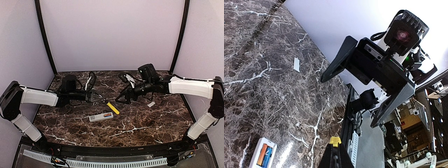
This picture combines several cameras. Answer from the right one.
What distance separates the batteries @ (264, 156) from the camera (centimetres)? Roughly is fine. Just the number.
17
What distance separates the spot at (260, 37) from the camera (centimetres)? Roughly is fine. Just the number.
31
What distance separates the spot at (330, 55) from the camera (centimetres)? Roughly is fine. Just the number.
73
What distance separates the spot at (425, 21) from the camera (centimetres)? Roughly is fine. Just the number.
50
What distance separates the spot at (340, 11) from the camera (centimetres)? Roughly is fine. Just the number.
60
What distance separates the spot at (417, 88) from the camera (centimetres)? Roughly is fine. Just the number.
69
